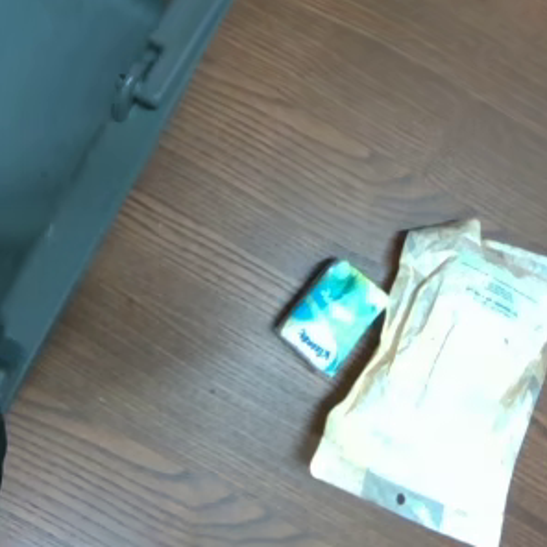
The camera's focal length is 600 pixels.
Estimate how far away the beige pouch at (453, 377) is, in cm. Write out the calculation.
Real size ≈ 21.8 cm
Edges: (400, 512), (506, 246)
Apparent size = √((506 - 400)² + (512 - 246)²) = 286 px
Distance = focal length · real size / apparent size = 600 · 21.8 / 286 = 45.7 cm
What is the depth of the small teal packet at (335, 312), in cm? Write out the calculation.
Real size ≈ 7.3 cm
Edges: (303, 355), (363, 275)
Apparent size = √((363 - 303)² + (355 - 275)²) = 100 px
Distance = focal length · real size / apparent size = 600 · 7.3 / 100 = 43.8 cm
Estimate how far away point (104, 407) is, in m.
0.436
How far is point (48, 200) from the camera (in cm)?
42.5
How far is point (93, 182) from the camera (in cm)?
18.8
